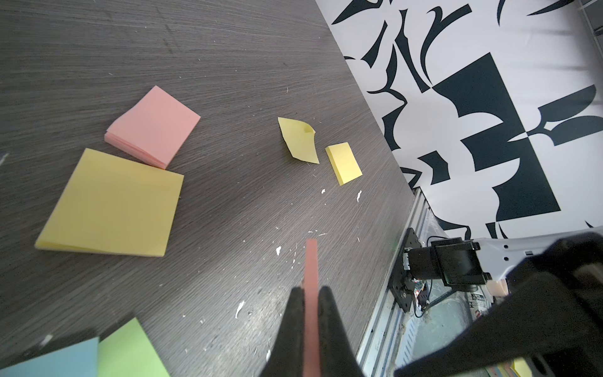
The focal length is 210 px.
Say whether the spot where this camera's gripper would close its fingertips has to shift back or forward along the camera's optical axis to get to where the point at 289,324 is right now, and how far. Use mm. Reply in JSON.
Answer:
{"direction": "back", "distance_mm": 24}

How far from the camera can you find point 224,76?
0.992ft

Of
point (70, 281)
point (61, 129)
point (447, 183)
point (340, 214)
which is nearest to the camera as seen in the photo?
point (70, 281)

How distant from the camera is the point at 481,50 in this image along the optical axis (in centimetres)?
52.4

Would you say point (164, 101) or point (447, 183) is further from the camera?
point (447, 183)

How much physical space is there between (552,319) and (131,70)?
0.35 meters

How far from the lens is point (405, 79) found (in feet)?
2.09

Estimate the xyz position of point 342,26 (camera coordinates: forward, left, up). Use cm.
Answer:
(67.9, -11.4, 46.6)

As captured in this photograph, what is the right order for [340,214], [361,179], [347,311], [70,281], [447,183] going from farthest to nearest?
[447,183] > [361,179] > [340,214] > [347,311] > [70,281]

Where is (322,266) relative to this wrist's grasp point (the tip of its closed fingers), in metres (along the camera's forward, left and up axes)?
(0.221, -0.023, -0.070)

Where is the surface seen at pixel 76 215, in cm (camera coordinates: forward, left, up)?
(15.5, 17.0, -2.3)

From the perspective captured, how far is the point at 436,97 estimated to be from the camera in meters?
0.61

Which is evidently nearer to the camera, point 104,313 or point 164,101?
point 104,313

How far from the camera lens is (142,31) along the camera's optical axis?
0.24 metres

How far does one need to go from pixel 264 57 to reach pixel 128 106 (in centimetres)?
24.0

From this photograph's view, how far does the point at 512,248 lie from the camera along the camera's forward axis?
34.1cm

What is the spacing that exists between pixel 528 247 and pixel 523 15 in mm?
482

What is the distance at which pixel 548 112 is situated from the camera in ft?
1.64

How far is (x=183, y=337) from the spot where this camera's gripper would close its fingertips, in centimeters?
15.9

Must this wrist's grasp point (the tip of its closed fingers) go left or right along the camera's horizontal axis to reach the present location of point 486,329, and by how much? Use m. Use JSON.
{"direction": "right", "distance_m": 0.074}

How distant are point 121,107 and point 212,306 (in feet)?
0.66

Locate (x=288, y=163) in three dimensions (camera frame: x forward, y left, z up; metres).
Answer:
(0.336, 0.029, 0.026)

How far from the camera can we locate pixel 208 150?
251mm

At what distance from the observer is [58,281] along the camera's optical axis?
0.15 metres

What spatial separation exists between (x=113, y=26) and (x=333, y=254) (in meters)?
0.38

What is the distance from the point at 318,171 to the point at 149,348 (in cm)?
29.5

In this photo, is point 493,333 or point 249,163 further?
point 249,163
